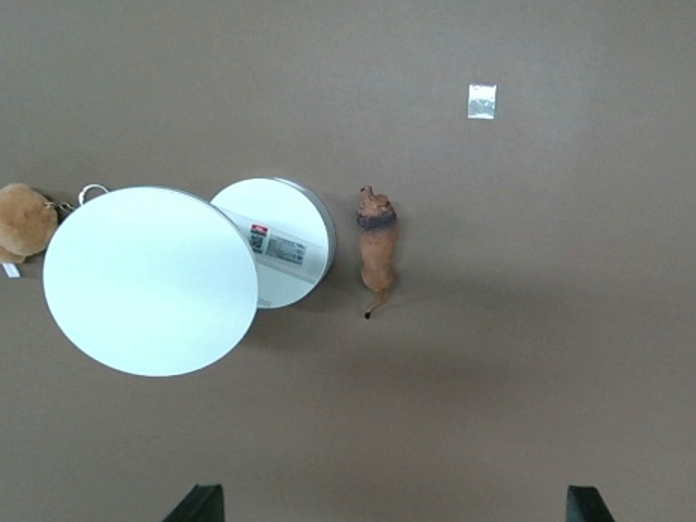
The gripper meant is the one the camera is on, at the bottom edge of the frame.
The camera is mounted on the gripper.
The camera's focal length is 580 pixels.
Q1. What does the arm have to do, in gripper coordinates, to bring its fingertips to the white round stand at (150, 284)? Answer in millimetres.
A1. 155 mm left, 44 mm up, 178 mm forward.

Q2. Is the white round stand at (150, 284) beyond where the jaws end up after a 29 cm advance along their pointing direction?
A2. Nope.

